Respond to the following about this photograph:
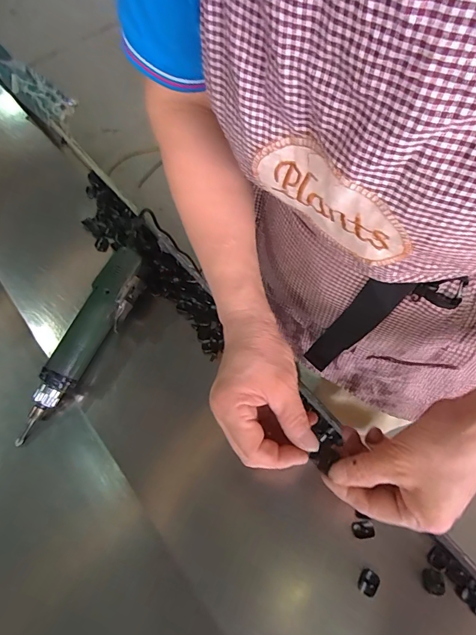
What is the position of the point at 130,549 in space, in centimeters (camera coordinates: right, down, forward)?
(-58.0, 125.4, 209.8)

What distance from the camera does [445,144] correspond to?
0.542 feet

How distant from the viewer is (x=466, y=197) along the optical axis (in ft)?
0.565

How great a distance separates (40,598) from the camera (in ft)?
5.852

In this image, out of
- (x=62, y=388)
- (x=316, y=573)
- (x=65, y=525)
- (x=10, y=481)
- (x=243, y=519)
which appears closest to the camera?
(x=62, y=388)

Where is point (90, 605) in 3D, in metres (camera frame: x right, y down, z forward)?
(-0.730, 1.423, 1.918)

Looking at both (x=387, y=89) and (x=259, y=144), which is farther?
(x=259, y=144)

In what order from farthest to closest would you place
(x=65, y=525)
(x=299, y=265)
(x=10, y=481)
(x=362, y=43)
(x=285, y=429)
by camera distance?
(x=65, y=525) > (x=10, y=481) > (x=299, y=265) > (x=285, y=429) > (x=362, y=43)

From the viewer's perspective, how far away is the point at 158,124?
0.339m

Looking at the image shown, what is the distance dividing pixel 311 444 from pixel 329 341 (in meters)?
0.164

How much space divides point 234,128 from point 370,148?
0.103 meters

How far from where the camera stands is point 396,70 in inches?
6.03

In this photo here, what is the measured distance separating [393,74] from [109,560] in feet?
7.895

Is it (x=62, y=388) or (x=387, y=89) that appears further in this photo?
(x=62, y=388)

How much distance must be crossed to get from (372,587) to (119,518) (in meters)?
2.037

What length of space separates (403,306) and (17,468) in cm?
188.2

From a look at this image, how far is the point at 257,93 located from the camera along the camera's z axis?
0.718 feet

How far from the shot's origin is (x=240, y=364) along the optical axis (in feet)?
0.971

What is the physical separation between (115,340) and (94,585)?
2.036 m

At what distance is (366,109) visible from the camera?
174 millimetres

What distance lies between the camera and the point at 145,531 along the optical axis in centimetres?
216.5

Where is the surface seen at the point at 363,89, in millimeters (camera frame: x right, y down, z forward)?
(54, -99, 168)

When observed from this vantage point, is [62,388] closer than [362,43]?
No
